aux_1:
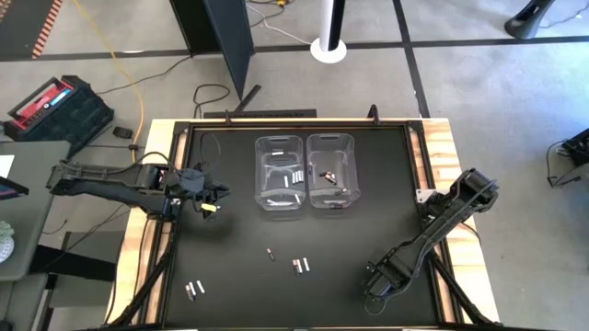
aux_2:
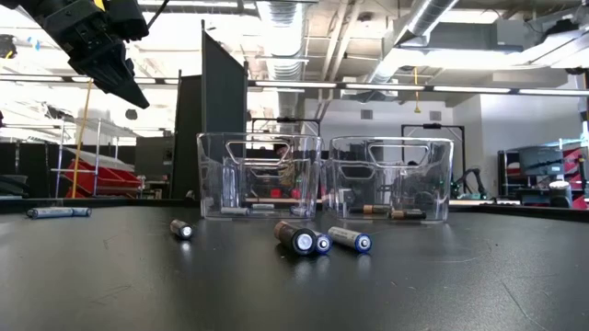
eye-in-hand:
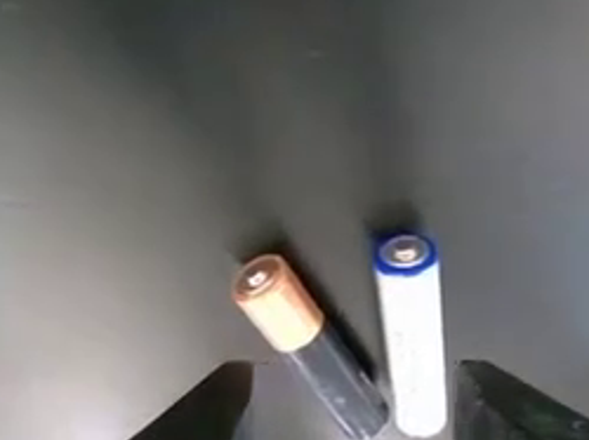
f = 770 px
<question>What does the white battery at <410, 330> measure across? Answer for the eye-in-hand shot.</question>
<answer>1.0 centimetres.</answer>
